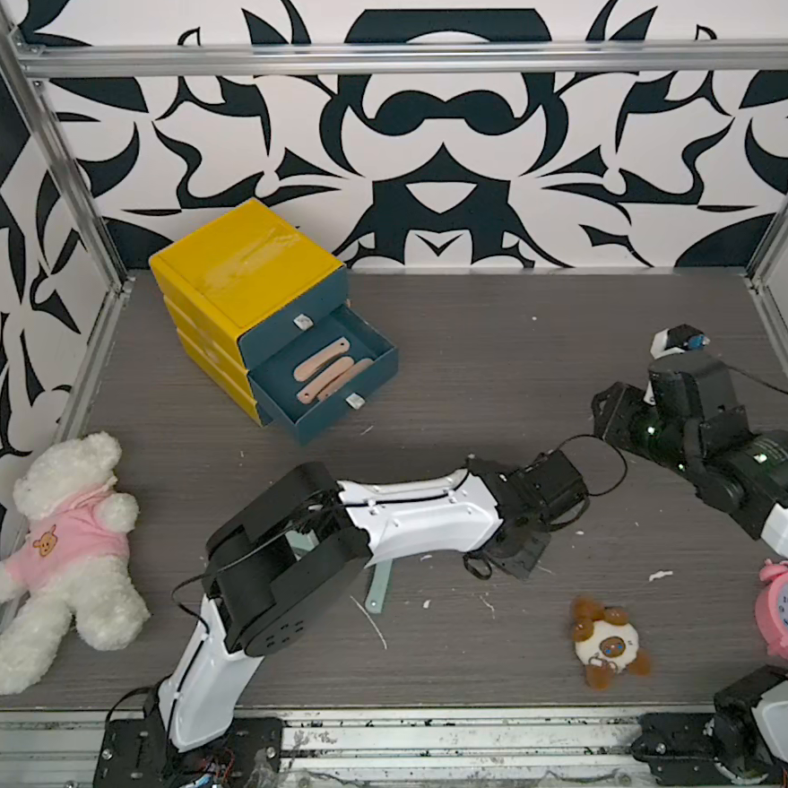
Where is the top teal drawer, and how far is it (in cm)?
(321, 304), 90.7 cm
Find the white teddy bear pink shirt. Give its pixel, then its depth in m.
(45, 464), 0.881 m
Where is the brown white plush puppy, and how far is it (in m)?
(607, 638), 0.802 m
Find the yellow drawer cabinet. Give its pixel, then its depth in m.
(234, 272), 0.933 m
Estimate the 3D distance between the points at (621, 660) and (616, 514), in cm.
18.5
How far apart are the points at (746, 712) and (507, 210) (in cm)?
79.7
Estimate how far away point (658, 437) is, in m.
0.660
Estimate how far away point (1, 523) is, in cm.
94.3
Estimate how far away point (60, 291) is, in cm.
108.6
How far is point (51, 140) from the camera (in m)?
1.019
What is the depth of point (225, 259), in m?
0.941
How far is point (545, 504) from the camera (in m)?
0.706
